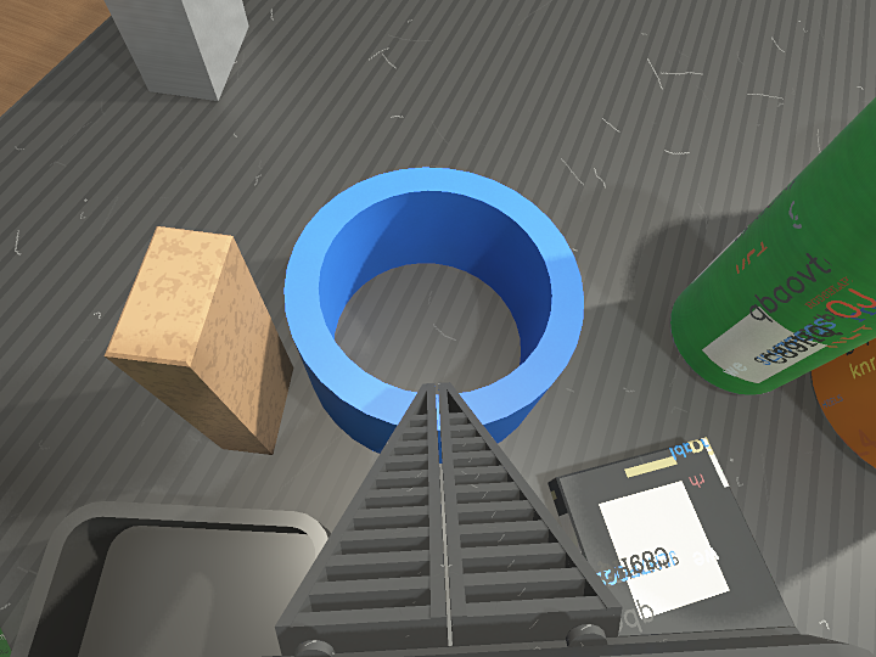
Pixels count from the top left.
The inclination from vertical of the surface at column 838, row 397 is 0 degrees.
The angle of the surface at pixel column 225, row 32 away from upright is 0 degrees.
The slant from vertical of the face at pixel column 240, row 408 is 0 degrees.
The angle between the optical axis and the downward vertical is 26 degrees.
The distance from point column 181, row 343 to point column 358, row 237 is 9 cm.
